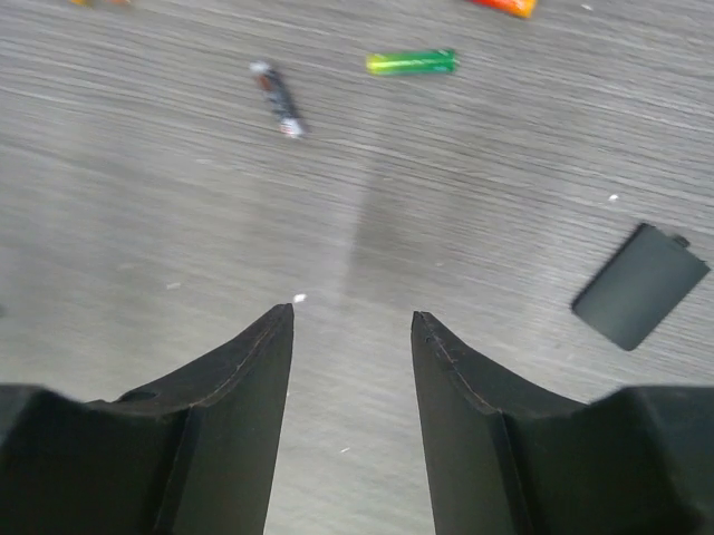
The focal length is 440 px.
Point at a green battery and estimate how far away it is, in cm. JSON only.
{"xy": [422, 61], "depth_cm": 21.1}
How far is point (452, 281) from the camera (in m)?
0.234
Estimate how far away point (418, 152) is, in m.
0.227
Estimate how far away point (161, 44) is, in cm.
24.2
